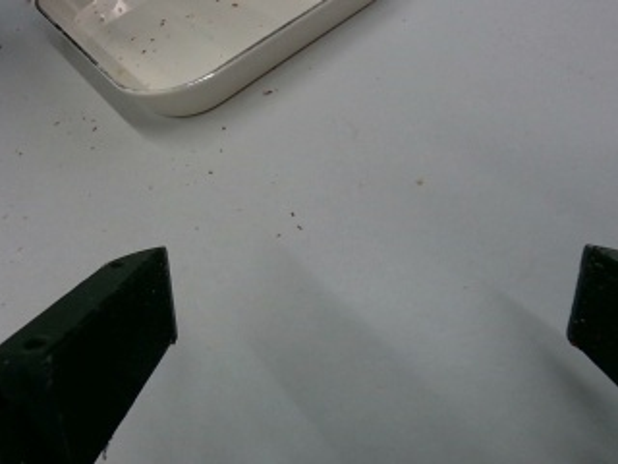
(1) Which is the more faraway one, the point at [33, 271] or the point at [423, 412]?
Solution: the point at [33, 271]
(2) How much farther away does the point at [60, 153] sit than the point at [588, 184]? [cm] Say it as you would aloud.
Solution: five centimetres
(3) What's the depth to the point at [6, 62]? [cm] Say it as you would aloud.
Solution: twenty-three centimetres
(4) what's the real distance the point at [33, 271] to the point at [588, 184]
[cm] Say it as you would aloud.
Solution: nineteen centimetres
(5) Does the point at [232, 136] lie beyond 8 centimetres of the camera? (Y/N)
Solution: Y
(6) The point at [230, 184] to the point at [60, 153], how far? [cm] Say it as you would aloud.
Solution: eight centimetres
